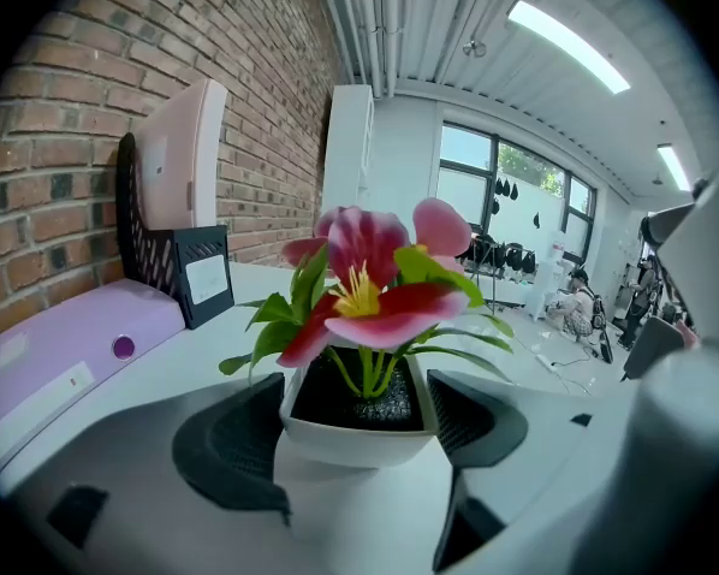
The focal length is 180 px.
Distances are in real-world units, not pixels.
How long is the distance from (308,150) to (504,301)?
322.3 centimetres

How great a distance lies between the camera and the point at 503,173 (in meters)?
2.02

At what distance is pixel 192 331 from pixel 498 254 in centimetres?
257.4

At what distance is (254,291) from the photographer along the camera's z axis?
334 millimetres

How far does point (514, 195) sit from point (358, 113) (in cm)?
264.2

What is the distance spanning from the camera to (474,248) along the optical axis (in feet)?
6.11

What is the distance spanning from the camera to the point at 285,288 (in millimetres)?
370

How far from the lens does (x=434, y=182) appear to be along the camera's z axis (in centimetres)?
201.9

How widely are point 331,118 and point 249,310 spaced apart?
4.701 feet

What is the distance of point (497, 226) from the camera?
89.86 inches

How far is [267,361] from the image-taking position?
0.18m

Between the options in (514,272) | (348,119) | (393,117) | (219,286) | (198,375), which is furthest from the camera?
(514,272)

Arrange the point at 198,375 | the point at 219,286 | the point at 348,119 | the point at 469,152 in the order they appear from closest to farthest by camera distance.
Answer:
the point at 198,375, the point at 219,286, the point at 348,119, the point at 469,152

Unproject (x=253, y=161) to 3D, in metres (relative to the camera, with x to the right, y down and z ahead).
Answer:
(-0.406, -0.477, 0.546)

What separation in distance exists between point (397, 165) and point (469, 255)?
4.673 ft

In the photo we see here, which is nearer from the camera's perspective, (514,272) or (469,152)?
(469,152)

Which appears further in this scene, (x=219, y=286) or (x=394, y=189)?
(x=394, y=189)

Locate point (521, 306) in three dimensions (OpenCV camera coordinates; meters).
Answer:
(2.702, 0.331, 2.452)

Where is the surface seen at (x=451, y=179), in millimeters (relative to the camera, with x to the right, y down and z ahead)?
(1275, -1483, 2126)

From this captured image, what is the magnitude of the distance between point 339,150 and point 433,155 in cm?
154.2

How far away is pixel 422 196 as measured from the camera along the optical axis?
2088mm

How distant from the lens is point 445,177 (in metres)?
2.12

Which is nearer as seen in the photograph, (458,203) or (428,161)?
(428,161)
